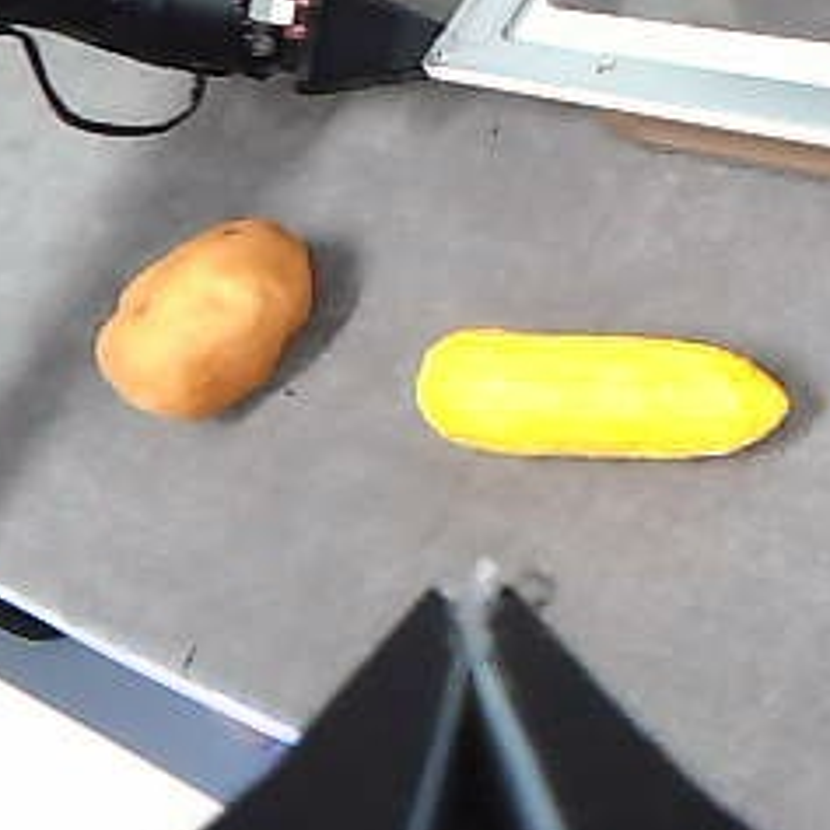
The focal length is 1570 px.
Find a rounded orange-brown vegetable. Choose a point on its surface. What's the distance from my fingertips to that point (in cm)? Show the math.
Where the fingertips would meet: pixel (489, 700), depth ≈ 12.3 cm
Rounded orange-brown vegetable: pixel (204, 323), depth ≈ 60.9 cm
Ahead = object depth − fingertip depth = 60.9 − 12.3 = 48.6 cm
Right of the fingertips ≈ -10.6 cm
Down from the fingertips ≈ -2.9 cm
Distance = √(ahead² + right² + down²) = √(48.6² + (-10.6)² + (-2.9)²) = 49.8 cm
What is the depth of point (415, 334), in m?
0.627
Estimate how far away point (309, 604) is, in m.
0.581
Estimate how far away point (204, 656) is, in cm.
58.9
